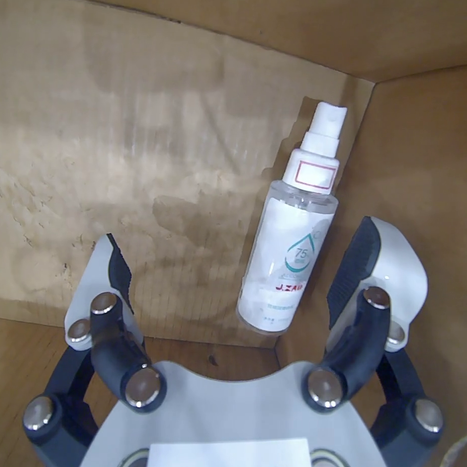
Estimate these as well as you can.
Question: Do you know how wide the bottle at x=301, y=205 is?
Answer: 38 millimetres

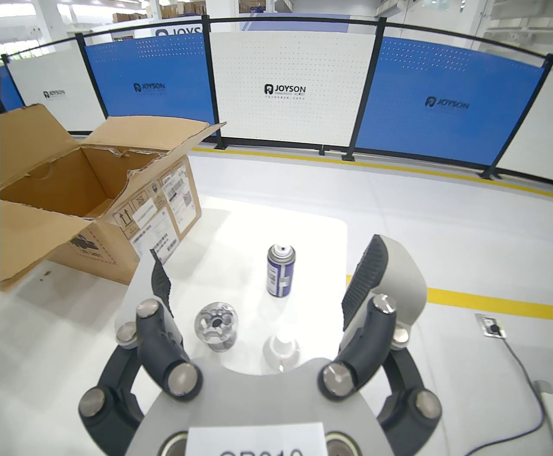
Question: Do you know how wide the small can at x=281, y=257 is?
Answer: 39 millimetres

